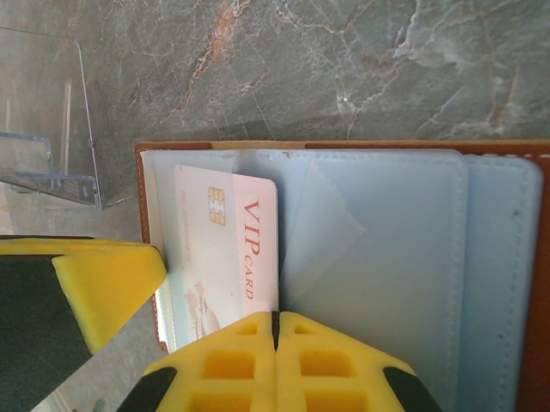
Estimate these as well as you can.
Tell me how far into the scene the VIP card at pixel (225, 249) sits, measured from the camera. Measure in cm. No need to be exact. 11 cm
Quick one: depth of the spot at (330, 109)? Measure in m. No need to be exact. 0.08 m
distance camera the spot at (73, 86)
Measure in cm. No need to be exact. 21 cm
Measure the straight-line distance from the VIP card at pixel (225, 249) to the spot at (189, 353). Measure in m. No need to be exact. 0.04 m
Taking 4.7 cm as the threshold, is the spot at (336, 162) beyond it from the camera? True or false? true
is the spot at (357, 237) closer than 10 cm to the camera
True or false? true
